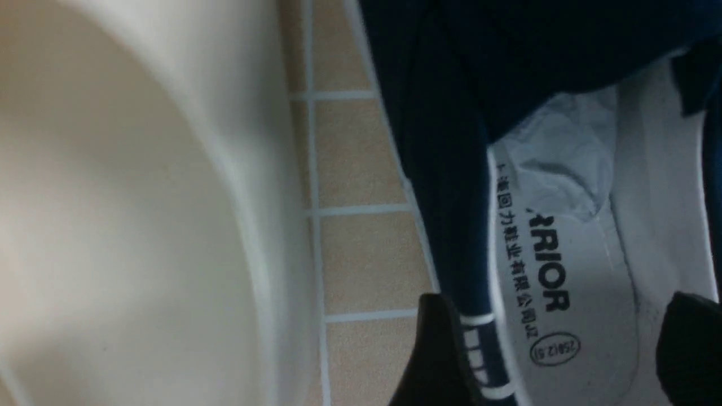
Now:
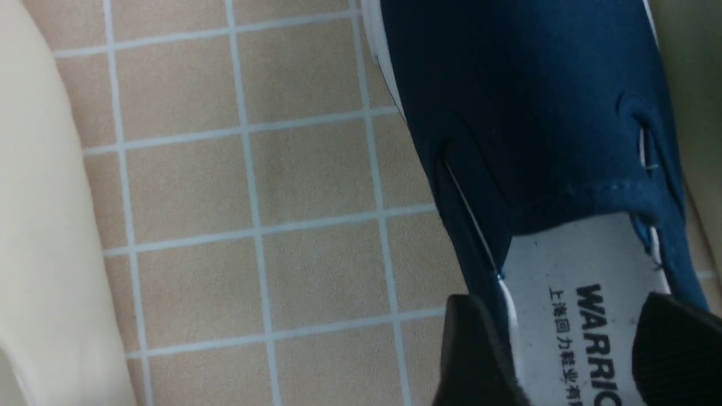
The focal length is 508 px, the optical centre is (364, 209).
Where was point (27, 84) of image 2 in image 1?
out of view
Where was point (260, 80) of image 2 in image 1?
out of view
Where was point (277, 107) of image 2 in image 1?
out of view
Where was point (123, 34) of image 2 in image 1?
out of view
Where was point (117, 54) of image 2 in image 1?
out of view
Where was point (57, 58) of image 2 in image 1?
out of view
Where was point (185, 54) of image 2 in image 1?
out of view
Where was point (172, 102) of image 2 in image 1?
out of view
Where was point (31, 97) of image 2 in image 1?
out of view
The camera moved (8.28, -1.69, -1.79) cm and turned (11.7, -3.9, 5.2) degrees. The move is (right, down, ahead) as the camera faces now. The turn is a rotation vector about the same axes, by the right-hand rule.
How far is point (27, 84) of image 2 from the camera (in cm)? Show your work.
Same point in image 1: out of view, so can't triangulate
Estimated depth ~ 17.5 cm
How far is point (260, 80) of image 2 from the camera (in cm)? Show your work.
Same point in image 1: out of view, so can't triangulate
Estimated depth ~ 20.2 cm
